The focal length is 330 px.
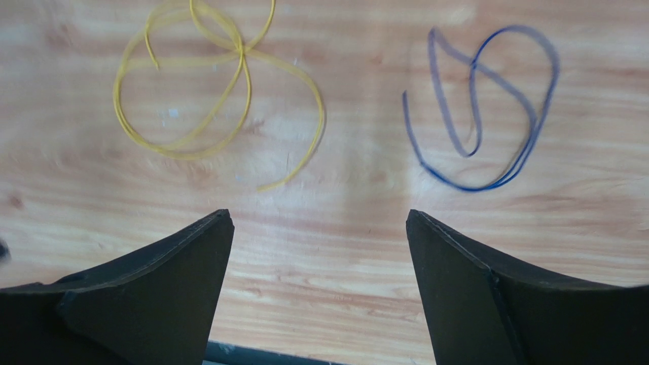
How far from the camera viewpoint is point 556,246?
0.246 m

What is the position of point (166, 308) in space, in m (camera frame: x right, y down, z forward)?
(-0.042, 0.034, 0.088)

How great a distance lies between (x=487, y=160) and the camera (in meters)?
0.245

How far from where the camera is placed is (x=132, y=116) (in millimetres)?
288

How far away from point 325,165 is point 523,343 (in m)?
0.210

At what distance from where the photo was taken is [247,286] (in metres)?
0.294

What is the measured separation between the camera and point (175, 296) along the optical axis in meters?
0.093

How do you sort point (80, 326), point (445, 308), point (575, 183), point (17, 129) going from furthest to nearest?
1. point (17, 129)
2. point (575, 183)
3. point (445, 308)
4. point (80, 326)

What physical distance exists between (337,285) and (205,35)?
237 mm

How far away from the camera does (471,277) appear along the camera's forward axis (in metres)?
0.085

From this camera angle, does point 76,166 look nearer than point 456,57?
No

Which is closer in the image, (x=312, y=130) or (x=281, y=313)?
(x=312, y=130)

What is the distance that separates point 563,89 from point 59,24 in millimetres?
415

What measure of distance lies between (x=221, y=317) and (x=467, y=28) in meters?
0.317

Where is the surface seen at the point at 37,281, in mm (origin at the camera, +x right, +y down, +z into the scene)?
(-291, 103, 334)

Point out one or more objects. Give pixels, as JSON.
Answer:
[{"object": "blue cable", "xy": [474, 114]}, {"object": "yellow cable", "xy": [242, 57]}]

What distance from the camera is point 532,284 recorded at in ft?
0.218

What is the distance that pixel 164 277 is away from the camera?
0.087 m
